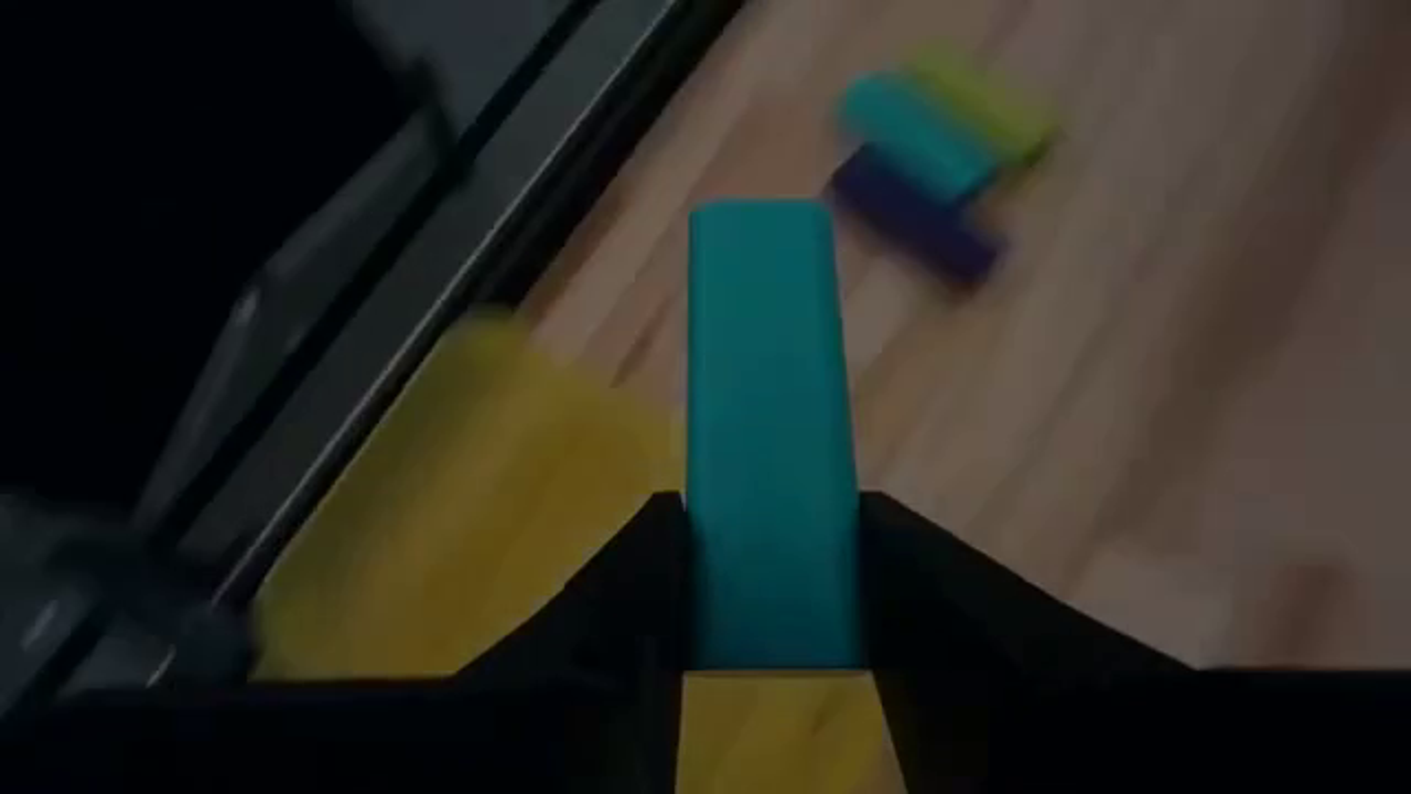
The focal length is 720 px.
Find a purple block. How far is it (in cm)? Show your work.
Position in the image: (922, 221)
Endpoints: (841, 167), (990, 265)
Apparent span = √((990 − 841)² + (265 − 167)²) = 178 px
Physical span ≈ 7.3 cm
Distance from the camera = focal length × physical span / apparent span = 720 × 7.3 / 178 = 29.5 cm
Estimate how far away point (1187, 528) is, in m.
0.232
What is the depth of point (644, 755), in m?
0.065
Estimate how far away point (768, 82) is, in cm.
34.2
